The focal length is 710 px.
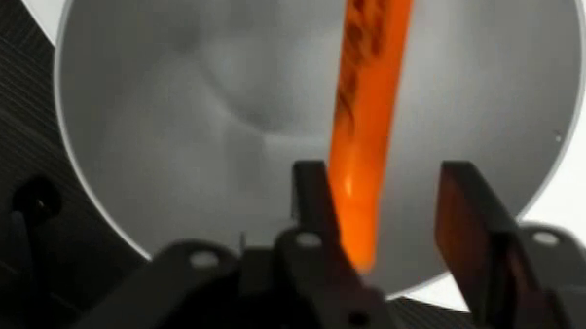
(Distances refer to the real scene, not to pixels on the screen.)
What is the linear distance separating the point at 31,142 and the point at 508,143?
105.8 cm

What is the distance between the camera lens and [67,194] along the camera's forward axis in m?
1.237

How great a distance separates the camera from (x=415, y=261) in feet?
0.910

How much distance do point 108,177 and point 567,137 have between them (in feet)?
0.523

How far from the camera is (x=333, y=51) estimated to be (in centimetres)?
28.8

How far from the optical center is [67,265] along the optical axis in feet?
4.307

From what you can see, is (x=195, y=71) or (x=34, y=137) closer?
(x=195, y=71)

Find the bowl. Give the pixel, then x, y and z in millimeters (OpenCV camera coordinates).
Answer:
(217,21), at (-30, -57, 280)

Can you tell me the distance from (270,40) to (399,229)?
0.091 m

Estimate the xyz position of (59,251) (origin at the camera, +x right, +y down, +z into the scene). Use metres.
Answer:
(-0.429, 0.160, 1.297)

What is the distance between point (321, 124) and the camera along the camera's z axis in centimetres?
30.4

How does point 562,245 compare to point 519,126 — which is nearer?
point 562,245

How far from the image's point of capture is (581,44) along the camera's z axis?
0.228m

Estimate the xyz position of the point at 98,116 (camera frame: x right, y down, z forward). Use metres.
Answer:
(-0.070, -0.017, 0.252)

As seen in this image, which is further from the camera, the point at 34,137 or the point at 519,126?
the point at 34,137

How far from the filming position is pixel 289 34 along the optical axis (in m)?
0.285

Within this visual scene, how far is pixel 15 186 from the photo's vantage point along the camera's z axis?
1.226 meters

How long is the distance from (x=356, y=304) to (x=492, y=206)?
0.054 metres

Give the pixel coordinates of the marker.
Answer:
(377, 51)
